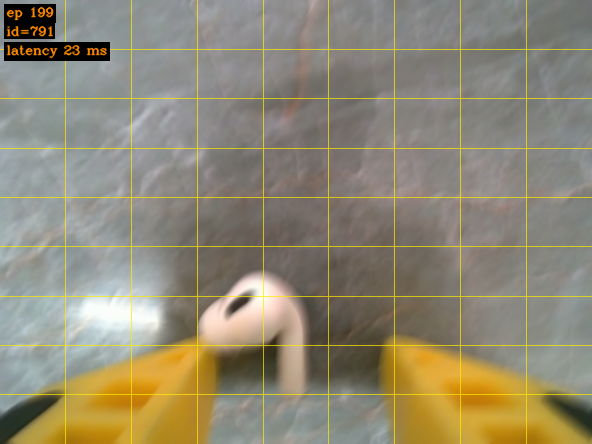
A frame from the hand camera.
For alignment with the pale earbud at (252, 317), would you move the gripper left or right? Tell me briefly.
Left, judging by the image.
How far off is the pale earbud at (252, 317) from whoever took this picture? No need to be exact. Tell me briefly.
I'd say 8 cm.
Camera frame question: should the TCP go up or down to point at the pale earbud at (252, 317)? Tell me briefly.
I'd say up.
